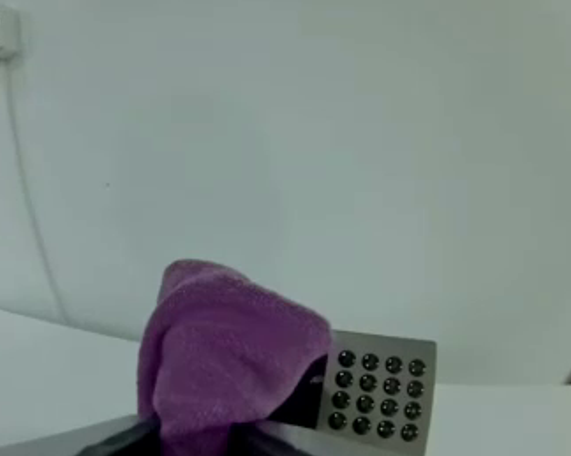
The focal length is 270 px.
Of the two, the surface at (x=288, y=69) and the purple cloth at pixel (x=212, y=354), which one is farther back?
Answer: the surface at (x=288, y=69)
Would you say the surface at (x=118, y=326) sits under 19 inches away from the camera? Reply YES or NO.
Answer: YES
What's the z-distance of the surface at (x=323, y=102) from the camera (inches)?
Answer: around 12.4 inches
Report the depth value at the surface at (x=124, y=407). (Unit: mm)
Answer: around 183 millimeters
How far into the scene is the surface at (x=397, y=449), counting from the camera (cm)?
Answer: around 11.9 centimeters
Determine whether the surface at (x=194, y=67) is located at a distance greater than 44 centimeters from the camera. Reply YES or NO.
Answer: NO
